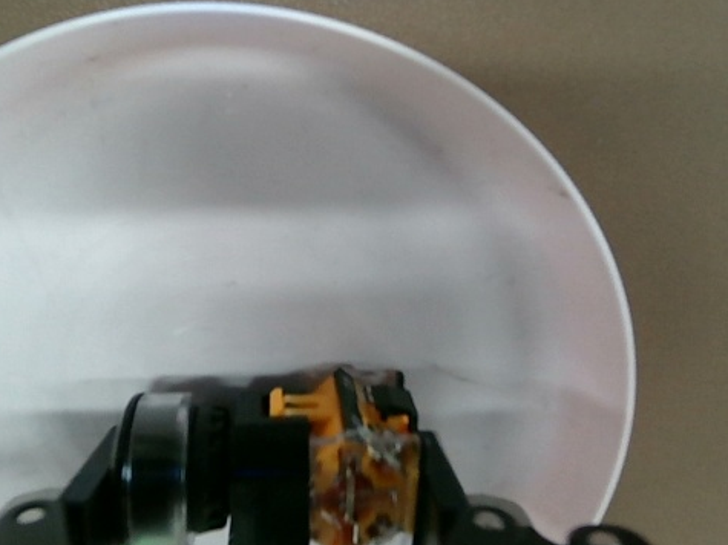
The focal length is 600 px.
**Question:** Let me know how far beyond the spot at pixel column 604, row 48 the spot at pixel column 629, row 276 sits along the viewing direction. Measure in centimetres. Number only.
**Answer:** 2.0

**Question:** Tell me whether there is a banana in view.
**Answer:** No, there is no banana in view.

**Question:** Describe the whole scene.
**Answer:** A round white dish with a raised rim sits on a plain brown surface. At the bottom of the view, a black mechanical device with orange and clear parts extends over the dish. Soft bands of light and shadow fall across the dish.

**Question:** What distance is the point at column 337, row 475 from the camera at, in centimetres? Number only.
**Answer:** 12.9

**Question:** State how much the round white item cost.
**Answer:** Can't tell from the photo.

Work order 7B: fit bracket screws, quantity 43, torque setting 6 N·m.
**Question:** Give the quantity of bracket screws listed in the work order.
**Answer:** 43 screws

